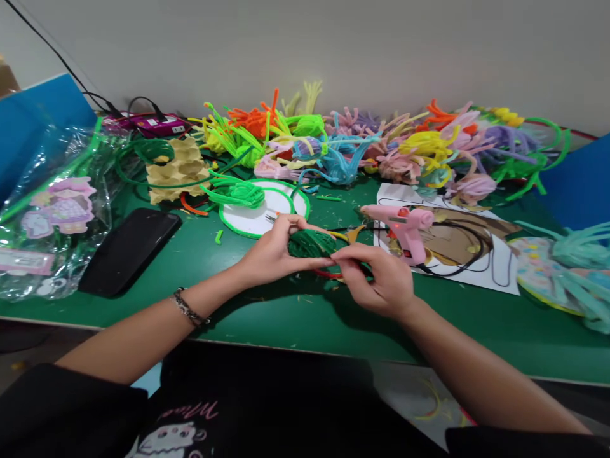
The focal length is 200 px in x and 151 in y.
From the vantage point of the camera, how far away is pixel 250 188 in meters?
0.29

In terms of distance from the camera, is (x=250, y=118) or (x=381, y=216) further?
(x=250, y=118)

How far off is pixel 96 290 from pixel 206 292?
0.553 feet

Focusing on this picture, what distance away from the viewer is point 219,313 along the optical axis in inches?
9.10

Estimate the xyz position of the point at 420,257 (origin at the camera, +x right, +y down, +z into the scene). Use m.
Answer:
(0.156, 0.053, 0.311)

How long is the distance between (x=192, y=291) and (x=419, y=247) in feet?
0.98

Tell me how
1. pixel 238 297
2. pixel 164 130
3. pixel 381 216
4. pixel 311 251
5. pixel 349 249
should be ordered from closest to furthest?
pixel 349 249 → pixel 311 251 → pixel 238 297 → pixel 381 216 → pixel 164 130

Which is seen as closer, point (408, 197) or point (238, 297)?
point (238, 297)

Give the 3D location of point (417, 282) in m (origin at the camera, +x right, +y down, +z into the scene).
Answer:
(0.157, 0.101, 0.319)

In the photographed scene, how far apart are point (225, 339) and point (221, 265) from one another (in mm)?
112

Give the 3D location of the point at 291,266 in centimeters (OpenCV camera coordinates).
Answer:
(-1.5, 5.1, 21.0)

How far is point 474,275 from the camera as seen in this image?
0.34 meters

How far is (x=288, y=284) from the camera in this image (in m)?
0.27

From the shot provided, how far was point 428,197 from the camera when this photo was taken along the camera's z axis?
433 mm

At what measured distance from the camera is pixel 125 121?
0.41 metres

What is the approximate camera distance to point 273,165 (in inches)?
13.88

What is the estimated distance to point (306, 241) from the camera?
206 mm

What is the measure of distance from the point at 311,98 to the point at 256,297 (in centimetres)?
52.0

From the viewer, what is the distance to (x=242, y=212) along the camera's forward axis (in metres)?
0.32

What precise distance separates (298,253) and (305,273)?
0.09m

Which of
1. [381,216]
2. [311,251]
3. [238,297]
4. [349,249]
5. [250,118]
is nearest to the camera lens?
[349,249]

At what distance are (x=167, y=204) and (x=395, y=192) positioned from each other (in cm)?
41.1

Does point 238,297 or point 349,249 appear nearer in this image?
point 349,249
